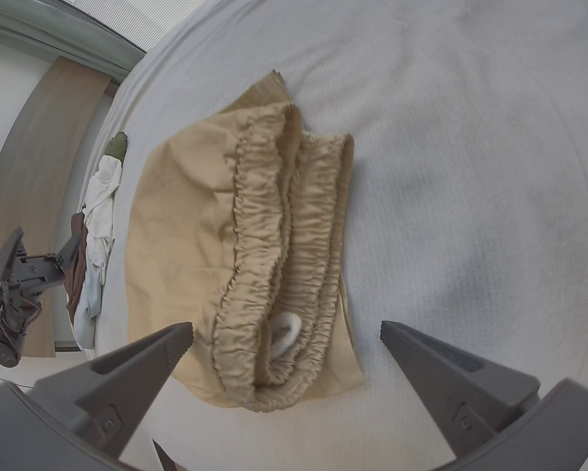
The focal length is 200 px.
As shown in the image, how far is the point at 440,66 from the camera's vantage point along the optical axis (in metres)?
0.09

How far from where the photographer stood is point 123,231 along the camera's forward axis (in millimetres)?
289

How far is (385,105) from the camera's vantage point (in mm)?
110

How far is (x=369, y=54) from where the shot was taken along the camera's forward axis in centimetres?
11.9

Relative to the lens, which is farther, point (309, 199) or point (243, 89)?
point (243, 89)

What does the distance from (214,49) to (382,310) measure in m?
0.42

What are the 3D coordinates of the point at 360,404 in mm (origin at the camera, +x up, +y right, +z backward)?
(-98, 39, -95)

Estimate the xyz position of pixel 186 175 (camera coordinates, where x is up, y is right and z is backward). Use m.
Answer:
(0.043, -0.077, -0.130)

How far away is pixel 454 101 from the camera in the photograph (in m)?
0.09

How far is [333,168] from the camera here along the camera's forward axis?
103 millimetres

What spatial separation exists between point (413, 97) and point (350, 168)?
0.219 ft

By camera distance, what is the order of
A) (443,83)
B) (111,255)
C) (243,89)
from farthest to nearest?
(111,255), (243,89), (443,83)

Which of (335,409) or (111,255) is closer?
(335,409)

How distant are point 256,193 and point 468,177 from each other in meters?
0.11

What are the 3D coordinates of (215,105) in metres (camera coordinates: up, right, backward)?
(0.153, -0.093, -0.203)

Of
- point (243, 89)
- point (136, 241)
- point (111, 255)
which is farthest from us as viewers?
point (111, 255)

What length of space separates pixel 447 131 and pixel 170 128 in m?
0.34

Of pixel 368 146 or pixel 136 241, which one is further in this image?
pixel 136 241

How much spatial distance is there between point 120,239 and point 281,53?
38.8cm

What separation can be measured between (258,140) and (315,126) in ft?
0.19

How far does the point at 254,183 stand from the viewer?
0.327ft

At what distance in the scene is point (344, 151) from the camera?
104 mm

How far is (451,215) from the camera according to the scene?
8.7 centimetres
